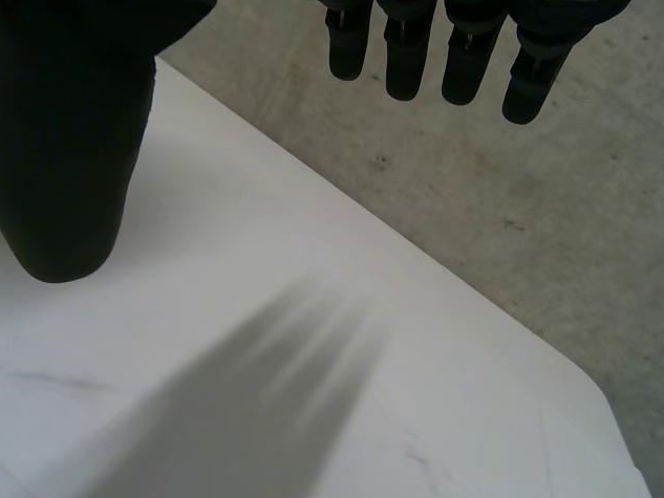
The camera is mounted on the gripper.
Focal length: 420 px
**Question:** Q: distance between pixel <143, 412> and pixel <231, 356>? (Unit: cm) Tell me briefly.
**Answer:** From pixel <143, 412> to pixel <231, 356> it is 6.7 cm.

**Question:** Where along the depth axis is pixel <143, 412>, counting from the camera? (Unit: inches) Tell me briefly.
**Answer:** The camera is separated from pixel <143, 412> by 8.0 in.

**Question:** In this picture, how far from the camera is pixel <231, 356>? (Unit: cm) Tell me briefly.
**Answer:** The depth of pixel <231, 356> is 26.1 cm.

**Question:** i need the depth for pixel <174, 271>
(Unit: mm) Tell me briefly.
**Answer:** The camera is separated from pixel <174, 271> by 293 mm.

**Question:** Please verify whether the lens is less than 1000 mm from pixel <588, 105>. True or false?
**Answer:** true

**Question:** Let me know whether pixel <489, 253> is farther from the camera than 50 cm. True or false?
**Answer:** true

